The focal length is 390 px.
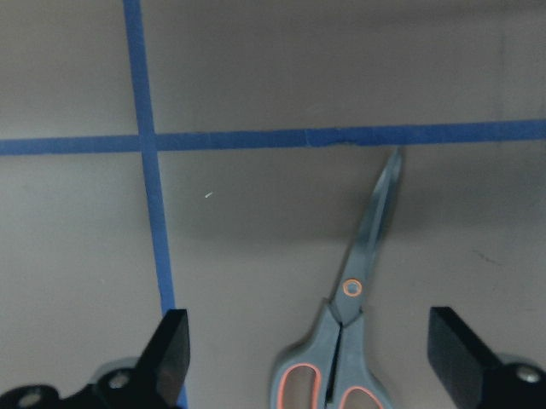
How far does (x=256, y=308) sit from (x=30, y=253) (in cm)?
14.7

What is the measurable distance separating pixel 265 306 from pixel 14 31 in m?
0.213

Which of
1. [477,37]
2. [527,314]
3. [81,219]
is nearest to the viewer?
[477,37]

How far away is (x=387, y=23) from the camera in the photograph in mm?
194

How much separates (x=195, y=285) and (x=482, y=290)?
160 millimetres

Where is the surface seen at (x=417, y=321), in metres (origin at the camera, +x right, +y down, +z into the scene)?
(0.078, 0.066, 0.219)

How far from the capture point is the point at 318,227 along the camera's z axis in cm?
21.7

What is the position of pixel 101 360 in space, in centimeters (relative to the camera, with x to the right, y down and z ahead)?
(-11.3, 10.2, 25.5)

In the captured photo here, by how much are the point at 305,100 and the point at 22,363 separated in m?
0.255

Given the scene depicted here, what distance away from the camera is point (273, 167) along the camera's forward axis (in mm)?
215

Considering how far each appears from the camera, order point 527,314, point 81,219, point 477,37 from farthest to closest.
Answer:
point 81,219
point 527,314
point 477,37

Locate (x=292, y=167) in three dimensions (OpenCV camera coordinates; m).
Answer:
(0.008, -0.020, 0.214)

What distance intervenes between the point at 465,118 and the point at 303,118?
0.266 ft

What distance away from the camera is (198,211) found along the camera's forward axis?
227 mm

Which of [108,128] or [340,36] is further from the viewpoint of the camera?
[108,128]

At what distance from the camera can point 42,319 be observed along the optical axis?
10.07 inches

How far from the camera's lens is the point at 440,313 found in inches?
5.10

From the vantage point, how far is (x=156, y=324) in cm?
24.5

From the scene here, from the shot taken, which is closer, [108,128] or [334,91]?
[334,91]

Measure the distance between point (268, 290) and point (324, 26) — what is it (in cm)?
14.6

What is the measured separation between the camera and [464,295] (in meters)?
0.213

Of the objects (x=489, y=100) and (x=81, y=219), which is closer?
(x=489, y=100)

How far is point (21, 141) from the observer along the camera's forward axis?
0.235 meters
